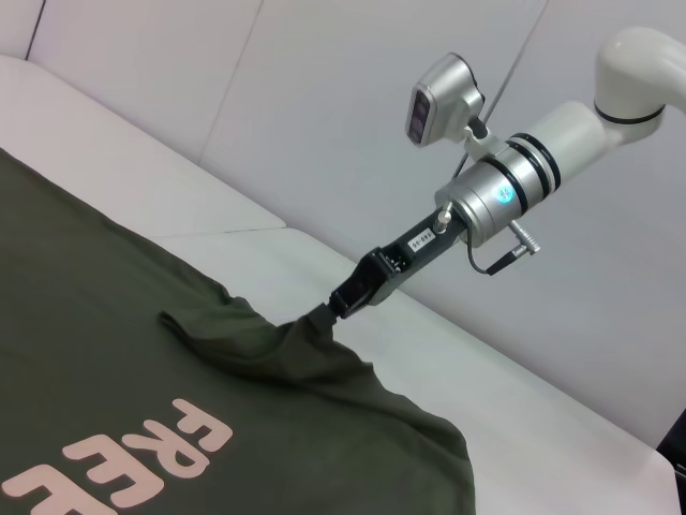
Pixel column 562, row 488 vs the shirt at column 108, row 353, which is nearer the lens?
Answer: The shirt at column 108, row 353
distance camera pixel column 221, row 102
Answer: About 101.3 cm
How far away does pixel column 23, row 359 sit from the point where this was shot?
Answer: About 41.0 cm
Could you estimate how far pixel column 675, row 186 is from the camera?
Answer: About 77.5 cm
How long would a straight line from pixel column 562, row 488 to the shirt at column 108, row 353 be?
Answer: About 41.0 cm
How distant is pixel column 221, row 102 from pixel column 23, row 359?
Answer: About 67.7 cm
